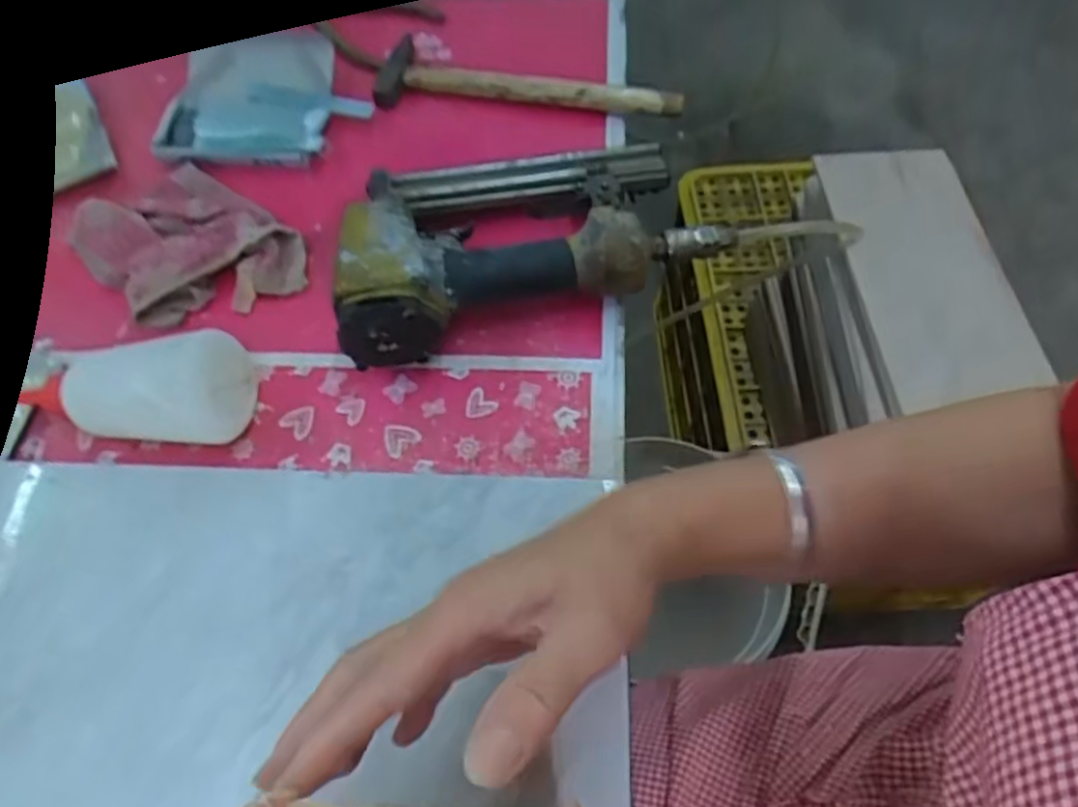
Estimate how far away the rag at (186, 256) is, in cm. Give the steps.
Edges: (68, 242), (305, 244)
True size ≈ 16.7 cm
Apparent size = √((305 − 68)² + (244 − 242)²) = 237 px
Focal length ≈ 710 px
Distance from the camera = focal length × true size ÷ apparent size = 710 × 16.7 ÷ 237 = 50.0 cm
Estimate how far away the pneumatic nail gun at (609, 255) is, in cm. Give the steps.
Edges: (332, 275), (736, 232)
True size ≈ 26.9 cm
Apparent size = √((736 − 332)² + (275 − 232)²) = 406 px
Distance from the camera = focal length × true size ÷ apparent size = 710 × 26.9 ÷ 406 = 47.0 cm
